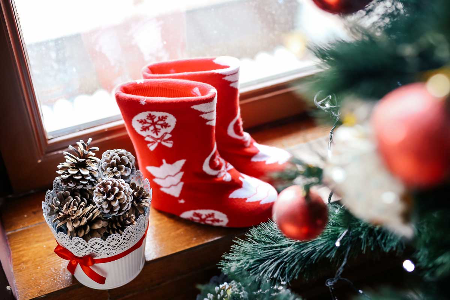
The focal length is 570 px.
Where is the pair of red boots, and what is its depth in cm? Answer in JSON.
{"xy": [198, 143], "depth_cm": 85.6}
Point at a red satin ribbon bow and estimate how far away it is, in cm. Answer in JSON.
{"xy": [92, 261], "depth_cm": 77.9}
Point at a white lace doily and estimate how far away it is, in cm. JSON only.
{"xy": [96, 242], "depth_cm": 75.6}
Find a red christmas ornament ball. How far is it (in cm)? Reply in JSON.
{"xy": [299, 213], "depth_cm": 58.3}
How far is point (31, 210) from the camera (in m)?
0.981
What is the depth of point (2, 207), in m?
0.989
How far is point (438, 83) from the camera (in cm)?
44.9
